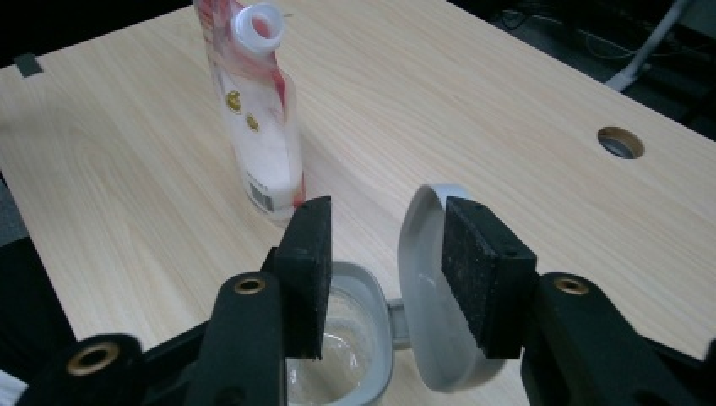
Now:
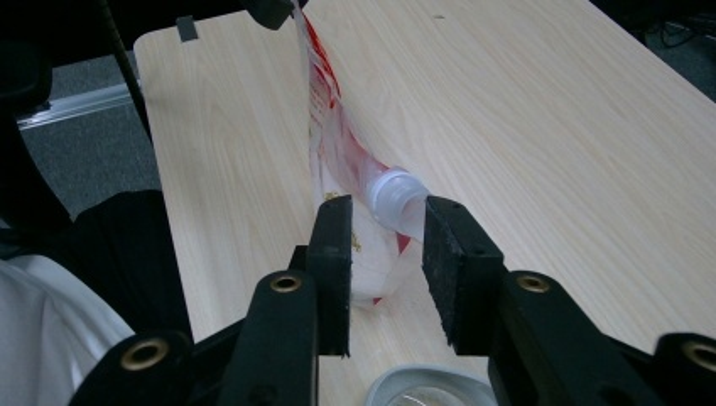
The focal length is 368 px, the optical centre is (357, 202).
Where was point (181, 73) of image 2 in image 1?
[28, 106]
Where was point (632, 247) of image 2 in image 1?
[487, 160]
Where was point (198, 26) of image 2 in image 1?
[41, 60]
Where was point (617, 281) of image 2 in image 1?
[480, 189]
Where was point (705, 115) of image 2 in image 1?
[520, 52]
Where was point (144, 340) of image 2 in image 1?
on the gripper
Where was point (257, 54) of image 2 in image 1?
[112, 75]
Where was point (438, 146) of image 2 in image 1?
[306, 118]
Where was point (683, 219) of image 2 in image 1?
[520, 129]
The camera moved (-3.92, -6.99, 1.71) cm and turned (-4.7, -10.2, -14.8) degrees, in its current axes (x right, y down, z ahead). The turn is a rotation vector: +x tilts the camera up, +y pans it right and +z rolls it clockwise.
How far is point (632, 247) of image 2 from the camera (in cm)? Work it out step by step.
Match in image 1: (487, 160)
Lens distortion: small
Corrected for the turn = (487, 160) rotated by (4.7, 10.2, 14.8) degrees = (579, 171)
Parallax in y = 171 - 247 = -76 px
Pixels from centre = 171 - 202 = -31 px
Depth = (focal length * move down - pixels from centre * move ahead) / parallax = (368 * (-6.99) - (-31) * 1.71) / (-76) = (-2572.32 - (-53.01)) / (-76) = -2519.31 / (-76) = 33.1 cm
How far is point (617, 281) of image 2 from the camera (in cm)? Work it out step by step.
Match in image 1: (480, 189)
Lens distortion: small
Corrected for the turn = (480, 189) rotated by (4.7, 10.2, 14.8) degrees = (561, 200)
Parallax in y = 200 - 281 = -81 px
Pixels from centre = 200 - 202 = -2 px
Depth = (focal length * move down - pixels from centre * move ahead) / parallax = (368 * (-6.99) - (-2) * 1.71) / (-81) = (-2572.32 - (-3.42)) / (-81) = -2568.9 / (-81) = 31.7 cm
